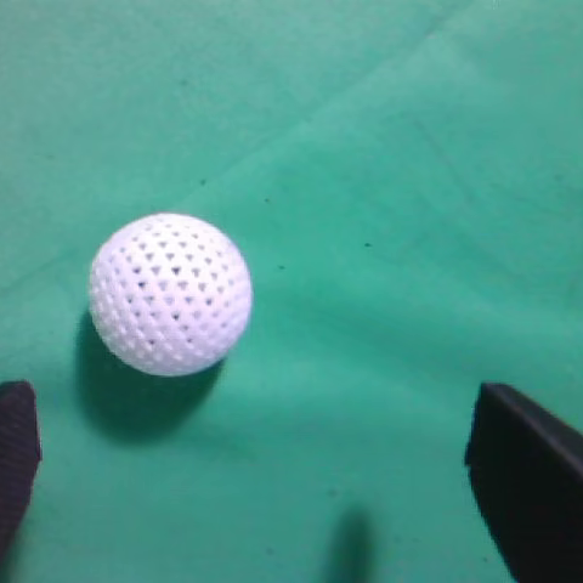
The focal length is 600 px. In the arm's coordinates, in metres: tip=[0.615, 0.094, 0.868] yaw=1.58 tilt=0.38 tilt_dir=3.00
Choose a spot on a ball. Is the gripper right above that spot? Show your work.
Ball: pixel (170, 294)
Spot straight below the gripper: (246, 382)
Error right in the image ≈ -0.019 m
Error up in the image ≈ 0.026 m
Image right, in the arm's axes = (cos(yaw), sin(yaw)) = (cos(1.58), sin(1.58)) = (-0.009, 1.000)
Image up, in the arm's axes = (-sin(yaw), cos(yaw)) = (-1.000, -0.009)
Move = error right · image right + error up · image up = -0.019 · (-0.009, 1.000) + 0.026 · (-1.000, -0.009) = (-0.026, -0.019) m
New position = tip + move = (0.615, 0.094) + (-0.026, -0.019) = (0.589, 0.075) m
Distance to move = √((-0.026)² + (-0.019)²) = 0.032 m
Lined up (within 0.02 m)? 0.032 ≥ 0.02, so no
